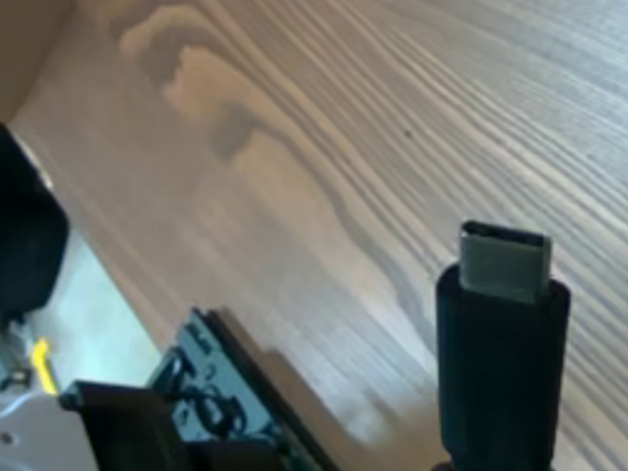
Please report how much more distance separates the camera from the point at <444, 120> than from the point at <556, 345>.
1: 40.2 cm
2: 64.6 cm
1
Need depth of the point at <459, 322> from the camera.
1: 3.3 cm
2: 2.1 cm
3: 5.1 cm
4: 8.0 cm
4
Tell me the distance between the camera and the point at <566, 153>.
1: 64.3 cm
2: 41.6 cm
2
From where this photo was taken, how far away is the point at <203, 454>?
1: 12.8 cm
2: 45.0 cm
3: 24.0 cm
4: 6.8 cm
2
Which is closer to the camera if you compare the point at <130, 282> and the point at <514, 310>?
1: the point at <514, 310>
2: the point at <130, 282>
1
